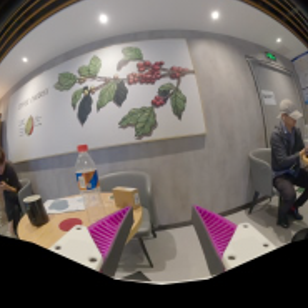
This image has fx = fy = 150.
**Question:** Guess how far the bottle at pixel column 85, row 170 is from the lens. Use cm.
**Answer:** 35.3 centimeters from the camera.

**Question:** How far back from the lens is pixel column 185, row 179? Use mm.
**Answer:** Approximately 1538 millimeters.

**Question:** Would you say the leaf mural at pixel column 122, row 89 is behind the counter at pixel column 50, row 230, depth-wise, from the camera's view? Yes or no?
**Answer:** yes

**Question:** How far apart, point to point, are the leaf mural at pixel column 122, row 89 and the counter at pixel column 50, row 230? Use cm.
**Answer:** About 140.4 centimeters.

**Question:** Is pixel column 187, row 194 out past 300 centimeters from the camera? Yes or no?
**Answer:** no

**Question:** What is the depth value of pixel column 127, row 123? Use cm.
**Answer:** 142.3 centimeters.

